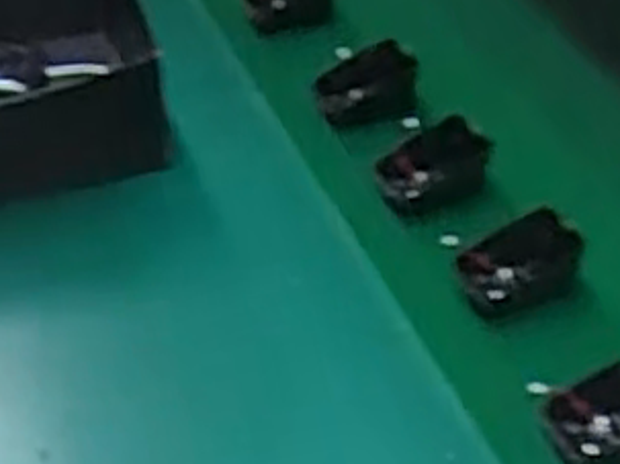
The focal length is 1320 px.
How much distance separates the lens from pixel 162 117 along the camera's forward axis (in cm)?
75.6

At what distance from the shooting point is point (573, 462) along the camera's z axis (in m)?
0.643

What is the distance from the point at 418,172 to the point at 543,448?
20.5 cm

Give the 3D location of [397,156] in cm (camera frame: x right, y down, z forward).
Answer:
(5.2, -4.5, 79.1)

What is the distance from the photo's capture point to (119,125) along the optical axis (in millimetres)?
754

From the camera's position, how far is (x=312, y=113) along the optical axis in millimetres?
830

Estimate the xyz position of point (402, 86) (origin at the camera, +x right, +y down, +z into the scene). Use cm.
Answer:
(5.7, -9.1, 82.7)

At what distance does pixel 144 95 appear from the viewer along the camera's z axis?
74.3cm

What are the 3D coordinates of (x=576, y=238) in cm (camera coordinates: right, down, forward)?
(15.0, 0.3, 75.4)

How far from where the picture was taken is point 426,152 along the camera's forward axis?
794 millimetres

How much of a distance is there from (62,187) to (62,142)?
3.1 cm

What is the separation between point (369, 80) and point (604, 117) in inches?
29.50

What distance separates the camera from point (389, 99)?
831 millimetres

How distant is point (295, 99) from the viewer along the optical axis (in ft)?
2.735

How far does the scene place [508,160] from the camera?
156.1 cm

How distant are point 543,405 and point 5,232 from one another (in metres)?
0.323

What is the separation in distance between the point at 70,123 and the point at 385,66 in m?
0.207
